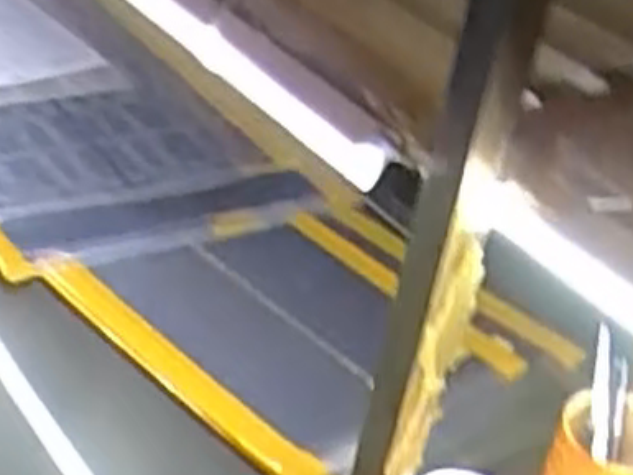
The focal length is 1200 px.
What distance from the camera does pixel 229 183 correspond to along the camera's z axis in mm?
1155

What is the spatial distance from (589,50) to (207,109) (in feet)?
1.72

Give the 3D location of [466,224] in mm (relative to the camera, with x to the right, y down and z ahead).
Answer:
(85, -7, 702)

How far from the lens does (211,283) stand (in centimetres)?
102.9

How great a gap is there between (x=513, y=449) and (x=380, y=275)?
0.19 m

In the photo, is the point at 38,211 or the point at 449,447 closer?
the point at 449,447

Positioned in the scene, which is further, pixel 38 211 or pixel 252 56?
pixel 38 211

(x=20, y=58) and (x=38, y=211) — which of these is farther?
(x=20, y=58)

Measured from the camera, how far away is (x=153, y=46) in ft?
4.13

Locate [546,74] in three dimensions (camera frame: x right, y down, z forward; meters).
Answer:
(0.138, -0.098, 0.744)

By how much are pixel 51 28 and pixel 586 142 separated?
2.529 ft

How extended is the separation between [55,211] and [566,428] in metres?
0.51

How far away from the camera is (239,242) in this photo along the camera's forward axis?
1094 mm

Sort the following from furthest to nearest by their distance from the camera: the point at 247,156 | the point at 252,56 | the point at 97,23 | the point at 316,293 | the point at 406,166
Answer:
1. the point at 97,23
2. the point at 247,156
3. the point at 316,293
4. the point at 252,56
5. the point at 406,166

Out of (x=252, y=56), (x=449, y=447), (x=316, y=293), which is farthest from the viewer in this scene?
(x=316, y=293)

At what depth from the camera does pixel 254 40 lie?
2.681 feet

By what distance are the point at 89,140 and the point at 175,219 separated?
14.0cm

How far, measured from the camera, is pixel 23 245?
1024mm

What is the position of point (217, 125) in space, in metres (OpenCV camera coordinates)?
(-0.100, -0.113, 1.217)

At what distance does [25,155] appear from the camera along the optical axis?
112.7cm

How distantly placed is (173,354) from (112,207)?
21.6cm

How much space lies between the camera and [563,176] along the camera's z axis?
0.70 meters

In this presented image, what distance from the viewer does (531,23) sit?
632 mm
